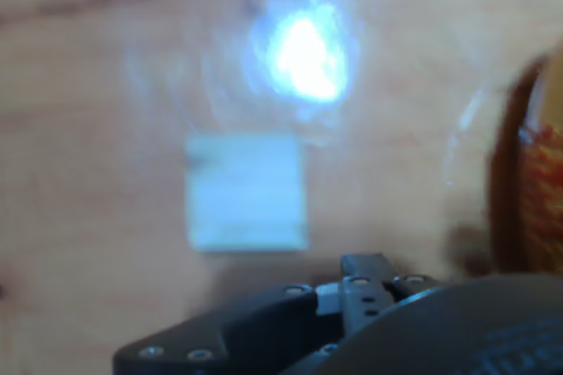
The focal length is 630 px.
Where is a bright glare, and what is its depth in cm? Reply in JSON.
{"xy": [306, 59], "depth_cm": 32.8}
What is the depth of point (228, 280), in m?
0.323
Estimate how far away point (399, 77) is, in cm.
32.6
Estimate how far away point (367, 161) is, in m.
0.325
